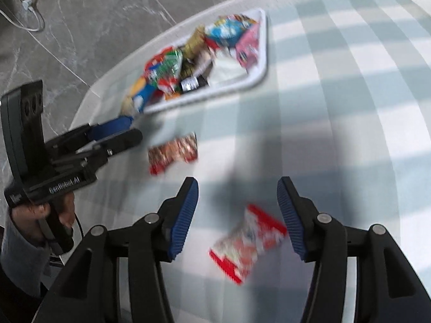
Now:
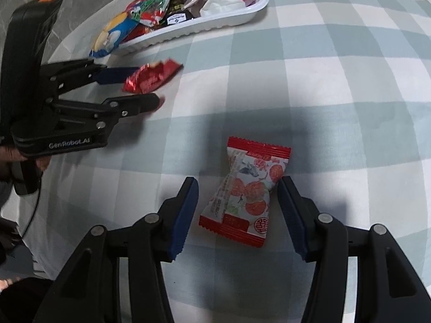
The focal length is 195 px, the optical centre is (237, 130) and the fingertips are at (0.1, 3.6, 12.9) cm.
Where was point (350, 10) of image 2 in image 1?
[347, 56]
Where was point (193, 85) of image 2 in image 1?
[207, 154]
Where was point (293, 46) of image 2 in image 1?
[290, 113]
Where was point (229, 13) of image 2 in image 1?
[232, 82]
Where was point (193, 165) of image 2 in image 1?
[207, 221]
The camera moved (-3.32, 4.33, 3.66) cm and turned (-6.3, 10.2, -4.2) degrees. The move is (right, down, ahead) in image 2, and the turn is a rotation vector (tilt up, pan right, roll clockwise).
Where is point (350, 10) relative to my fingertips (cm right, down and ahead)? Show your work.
Match in image 1: (347, 56)
Lens distortion: too large to triangulate
Estimated depth: about 17.8 cm
Right of the camera: about 14.1 cm
Down from the camera: about -15.0 cm
Offset = (right, down, depth) - fingertips = (14.1, -15.0, 17.8) - (0.1, 3.6, 12.9) = (14.0, -18.6, 4.9) cm
If I closed now, would that point be between the fingertips? no
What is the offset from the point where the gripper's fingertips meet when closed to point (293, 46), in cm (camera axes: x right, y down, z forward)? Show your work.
Match in image 1: (290, 113)
Lens distortion: too large to triangulate
Estimated depth: about 17.2 cm
Right of the camera: about 5.5 cm
Down from the camera: about -8.2 cm
Offset = (right, down, depth) - fingertips = (5.5, -8.2, 17.2) - (0.1, 3.6, 12.9) = (5.4, -11.8, 4.3) cm
If I closed now, would that point be between the fingertips? no
